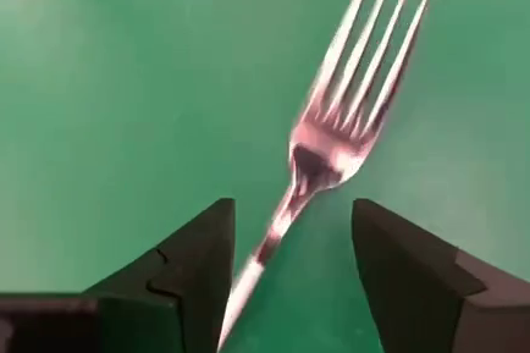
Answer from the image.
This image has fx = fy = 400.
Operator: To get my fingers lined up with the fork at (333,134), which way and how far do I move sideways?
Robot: right: 0.6in
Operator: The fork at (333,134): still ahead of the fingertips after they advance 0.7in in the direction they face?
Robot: yes
